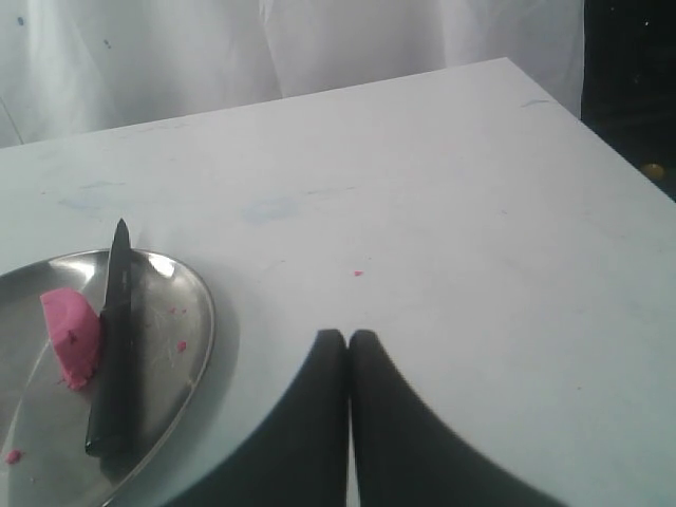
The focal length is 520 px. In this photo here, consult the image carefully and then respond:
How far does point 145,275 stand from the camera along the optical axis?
42.7 cm

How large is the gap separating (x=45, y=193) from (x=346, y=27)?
1.394ft

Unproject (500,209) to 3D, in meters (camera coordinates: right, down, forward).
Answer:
(0.144, -0.017, 0.459)

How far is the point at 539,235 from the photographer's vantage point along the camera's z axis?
0.42m

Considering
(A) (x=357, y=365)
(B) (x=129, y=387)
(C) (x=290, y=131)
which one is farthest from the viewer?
(C) (x=290, y=131)

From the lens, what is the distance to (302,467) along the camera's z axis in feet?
0.21

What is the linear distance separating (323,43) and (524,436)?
57.3cm

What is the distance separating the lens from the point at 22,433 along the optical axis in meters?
0.32

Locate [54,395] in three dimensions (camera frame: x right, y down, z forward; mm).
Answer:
(-184, 108, 342)

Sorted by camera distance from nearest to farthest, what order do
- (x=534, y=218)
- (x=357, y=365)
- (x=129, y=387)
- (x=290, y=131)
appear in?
(x=357, y=365) < (x=129, y=387) < (x=534, y=218) < (x=290, y=131)

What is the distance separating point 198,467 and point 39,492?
0.281ft

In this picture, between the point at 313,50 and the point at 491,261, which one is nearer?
the point at 491,261

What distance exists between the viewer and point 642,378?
305 mm

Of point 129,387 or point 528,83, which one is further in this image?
point 528,83

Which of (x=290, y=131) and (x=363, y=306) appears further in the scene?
(x=290, y=131)

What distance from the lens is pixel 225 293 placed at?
410 millimetres

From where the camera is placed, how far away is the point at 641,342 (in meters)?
0.33

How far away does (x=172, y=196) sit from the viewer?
21.50 inches

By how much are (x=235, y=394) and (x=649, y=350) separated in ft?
0.84

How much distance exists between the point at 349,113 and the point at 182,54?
0.790ft

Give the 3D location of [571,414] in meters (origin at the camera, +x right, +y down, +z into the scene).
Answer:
(0.130, 0.103, 0.291)

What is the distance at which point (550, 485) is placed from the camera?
0.26 meters

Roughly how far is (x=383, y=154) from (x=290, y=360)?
0.29 m
